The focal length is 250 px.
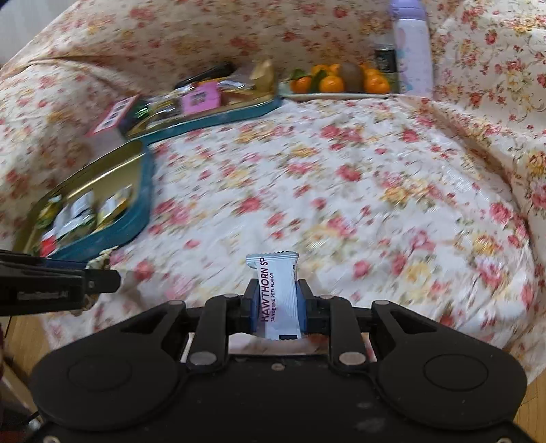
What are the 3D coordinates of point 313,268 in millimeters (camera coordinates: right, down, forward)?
(27, 36, 198)

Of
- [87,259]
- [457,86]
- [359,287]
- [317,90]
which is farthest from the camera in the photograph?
[317,90]

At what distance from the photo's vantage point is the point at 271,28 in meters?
0.394

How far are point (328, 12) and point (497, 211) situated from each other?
432 mm

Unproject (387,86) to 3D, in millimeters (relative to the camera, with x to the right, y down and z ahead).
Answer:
(182, -232, 358)

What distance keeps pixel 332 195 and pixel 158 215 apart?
0.654 feet

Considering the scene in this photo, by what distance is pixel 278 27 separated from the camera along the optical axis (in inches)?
15.36

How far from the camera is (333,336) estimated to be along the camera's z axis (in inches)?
2.62

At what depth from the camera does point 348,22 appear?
357 millimetres

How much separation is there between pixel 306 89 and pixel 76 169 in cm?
52.3

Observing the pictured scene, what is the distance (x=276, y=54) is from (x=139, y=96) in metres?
0.321

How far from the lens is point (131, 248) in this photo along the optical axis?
25.2 cm

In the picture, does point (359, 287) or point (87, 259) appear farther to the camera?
point (87, 259)

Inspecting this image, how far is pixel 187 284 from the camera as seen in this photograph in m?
0.210

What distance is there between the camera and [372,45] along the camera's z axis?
0.391 meters

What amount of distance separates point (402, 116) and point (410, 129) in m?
0.036

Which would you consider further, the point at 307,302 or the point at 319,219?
the point at 319,219

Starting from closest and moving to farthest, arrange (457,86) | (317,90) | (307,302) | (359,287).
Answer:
(307,302), (359,287), (457,86), (317,90)

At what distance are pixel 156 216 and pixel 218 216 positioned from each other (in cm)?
8.5

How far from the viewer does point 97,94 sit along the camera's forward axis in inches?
17.23

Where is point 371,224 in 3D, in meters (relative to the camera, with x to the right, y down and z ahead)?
(0.082, 0.001, 0.217)

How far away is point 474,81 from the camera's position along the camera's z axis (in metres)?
0.241

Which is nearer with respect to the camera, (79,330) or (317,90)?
(79,330)
